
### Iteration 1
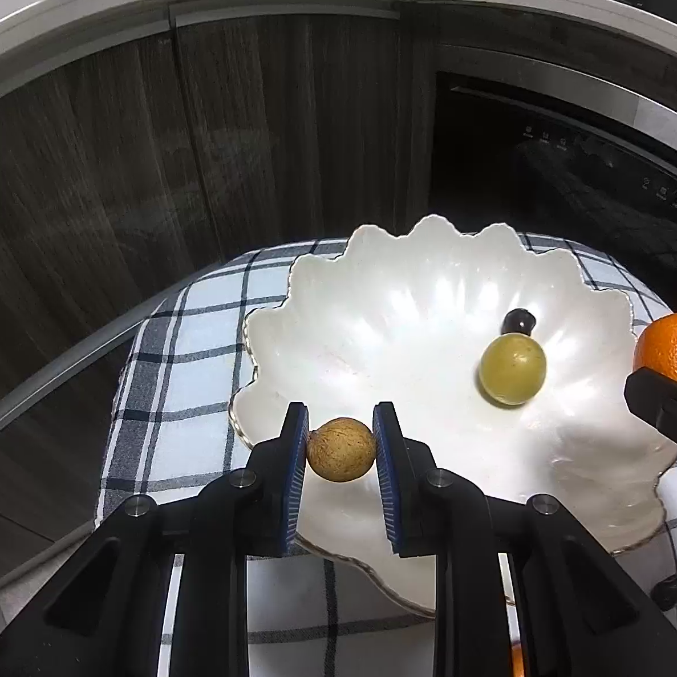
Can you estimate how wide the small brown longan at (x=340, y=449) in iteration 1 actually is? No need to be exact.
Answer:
22 mm

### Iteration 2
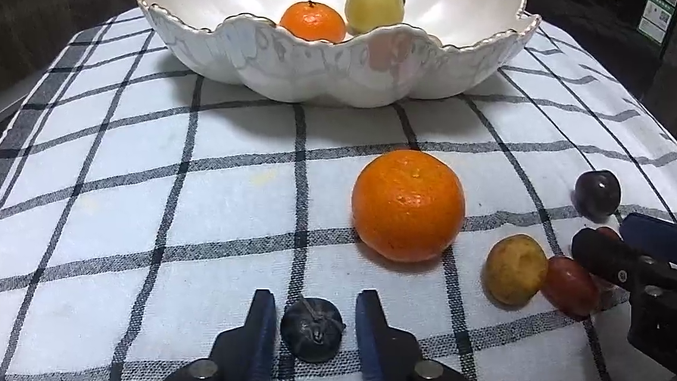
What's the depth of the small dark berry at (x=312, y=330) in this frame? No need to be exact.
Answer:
112 mm
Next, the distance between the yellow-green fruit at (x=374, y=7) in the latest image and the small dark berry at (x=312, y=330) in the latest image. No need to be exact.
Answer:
238 mm
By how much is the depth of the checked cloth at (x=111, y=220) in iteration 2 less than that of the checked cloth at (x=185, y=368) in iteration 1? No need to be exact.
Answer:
107 mm
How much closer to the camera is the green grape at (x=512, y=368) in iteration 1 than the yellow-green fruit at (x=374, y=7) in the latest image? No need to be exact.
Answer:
44 mm
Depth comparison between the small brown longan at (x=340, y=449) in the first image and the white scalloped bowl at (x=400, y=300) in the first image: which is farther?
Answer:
The white scalloped bowl
